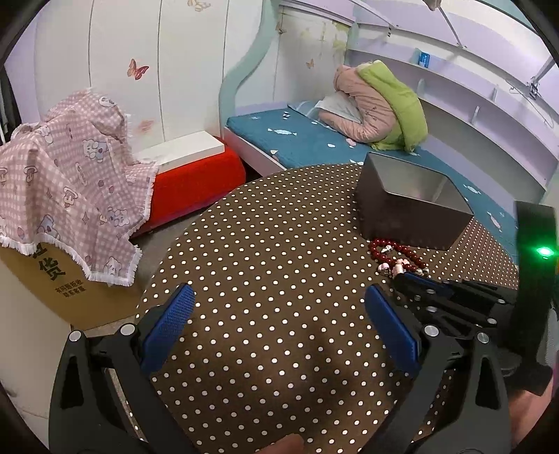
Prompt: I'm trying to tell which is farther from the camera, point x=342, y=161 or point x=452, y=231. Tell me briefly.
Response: Between point x=452, y=231 and point x=342, y=161, the one that lies farther from the camera is point x=342, y=161.

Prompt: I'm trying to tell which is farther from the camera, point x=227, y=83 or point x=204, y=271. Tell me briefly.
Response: Between point x=204, y=271 and point x=227, y=83, the one that lies farther from the camera is point x=227, y=83.

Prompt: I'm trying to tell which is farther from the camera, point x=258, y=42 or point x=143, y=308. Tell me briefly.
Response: Between point x=143, y=308 and point x=258, y=42, the one that lies farther from the camera is point x=258, y=42.

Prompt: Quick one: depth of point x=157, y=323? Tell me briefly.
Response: The estimated depth of point x=157, y=323 from the camera is 71 mm.

